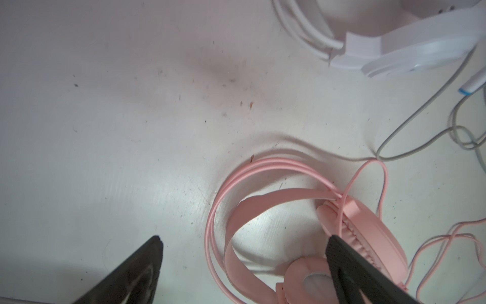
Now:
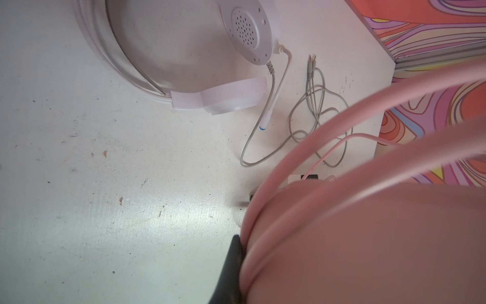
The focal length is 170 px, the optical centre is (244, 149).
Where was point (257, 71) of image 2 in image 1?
hidden
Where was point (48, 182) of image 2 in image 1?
[205, 121]
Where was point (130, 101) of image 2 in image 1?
[283, 55]
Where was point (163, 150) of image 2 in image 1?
[299, 115]
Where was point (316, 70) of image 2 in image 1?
out of view
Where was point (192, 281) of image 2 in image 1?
hidden
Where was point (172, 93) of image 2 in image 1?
[348, 35]
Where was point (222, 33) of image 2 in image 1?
out of view
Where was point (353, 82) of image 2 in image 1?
out of view
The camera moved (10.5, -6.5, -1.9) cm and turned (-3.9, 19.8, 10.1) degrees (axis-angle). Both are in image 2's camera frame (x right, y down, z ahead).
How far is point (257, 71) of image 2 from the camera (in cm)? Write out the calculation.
Same point in image 1: hidden, so can't triangulate
Depth by eye: about 31.7 cm
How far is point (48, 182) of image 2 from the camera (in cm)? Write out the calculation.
Same point in image 1: (205, 121)
Lens distortion: small
Without the rotation = (205, 121) rotated by (3.9, -19.8, -10.1) degrees = (127, 118)
Disparity in x = 127 - 48 = 79 px
Pixels from centre = 127 - 244 = -117 px
Depth = (focal length * move right - pixels from centre * move ahead) / disparity = (170 * 10.5 - (-117) * (-1.9)) / 79 = (1785 - 222.3) / 79 = 1562.7 / 79 = 19.8 cm
